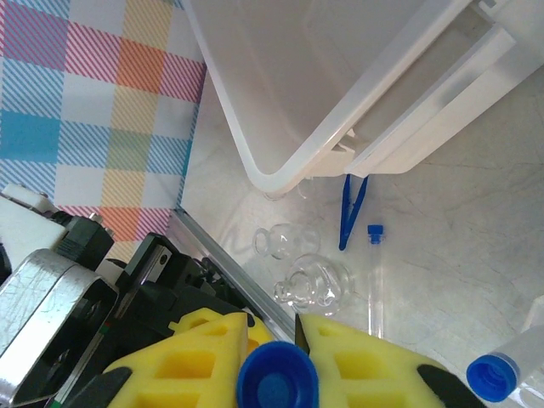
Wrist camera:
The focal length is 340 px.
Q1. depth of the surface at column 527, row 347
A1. Depth: 15.2 centimeters.

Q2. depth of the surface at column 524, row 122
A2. Depth: 25.9 centimeters.

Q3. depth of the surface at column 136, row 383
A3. Depth: 5.8 centimeters.

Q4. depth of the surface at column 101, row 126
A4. Depth: 66.9 centimeters.

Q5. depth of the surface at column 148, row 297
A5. Depth: 16.1 centimeters.

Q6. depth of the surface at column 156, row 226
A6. Depth: 82.2 centimeters.

